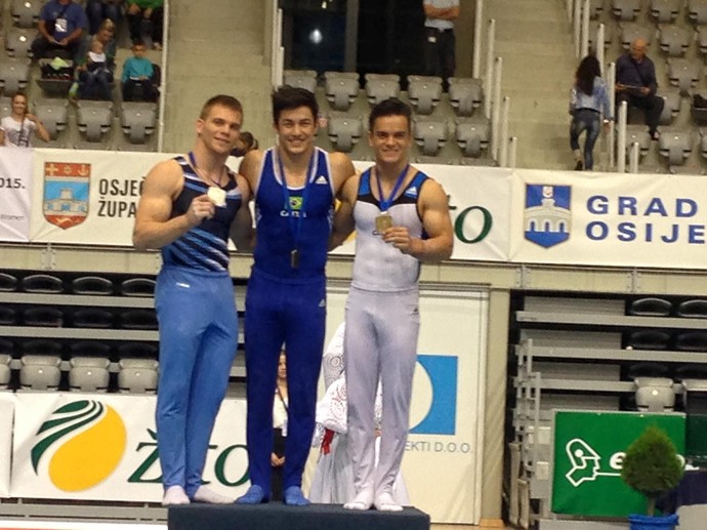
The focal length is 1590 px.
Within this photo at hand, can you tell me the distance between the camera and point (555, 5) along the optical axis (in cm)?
1844

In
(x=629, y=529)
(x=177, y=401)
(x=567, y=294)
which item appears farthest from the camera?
(x=567, y=294)

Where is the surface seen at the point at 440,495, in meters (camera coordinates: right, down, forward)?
(0.82, 2.19, 15.13)

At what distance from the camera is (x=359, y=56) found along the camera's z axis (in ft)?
64.6

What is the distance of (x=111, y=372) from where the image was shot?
50.4ft

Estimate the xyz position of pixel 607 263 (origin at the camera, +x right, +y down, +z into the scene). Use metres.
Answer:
(2.41, -0.01, 15.10)

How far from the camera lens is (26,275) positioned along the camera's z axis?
15570 millimetres

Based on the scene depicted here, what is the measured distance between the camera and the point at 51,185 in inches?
576

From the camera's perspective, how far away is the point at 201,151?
6879mm

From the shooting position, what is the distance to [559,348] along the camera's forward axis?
15.7m

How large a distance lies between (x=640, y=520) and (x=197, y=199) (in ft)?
23.4

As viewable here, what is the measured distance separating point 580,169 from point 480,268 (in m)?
1.60

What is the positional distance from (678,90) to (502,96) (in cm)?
204

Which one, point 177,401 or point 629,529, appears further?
point 629,529

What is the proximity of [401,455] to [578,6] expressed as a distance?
11240 mm

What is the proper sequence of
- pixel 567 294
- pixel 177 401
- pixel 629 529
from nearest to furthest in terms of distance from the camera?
pixel 177 401
pixel 629 529
pixel 567 294

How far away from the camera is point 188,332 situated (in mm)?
6766

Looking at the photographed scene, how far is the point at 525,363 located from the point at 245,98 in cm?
411

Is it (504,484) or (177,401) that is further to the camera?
(504,484)

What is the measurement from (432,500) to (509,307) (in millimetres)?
2105

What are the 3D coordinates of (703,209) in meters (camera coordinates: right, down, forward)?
(3.29, -0.52, 14.98)

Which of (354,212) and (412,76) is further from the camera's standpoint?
(412,76)

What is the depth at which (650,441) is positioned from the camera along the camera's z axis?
12516 millimetres
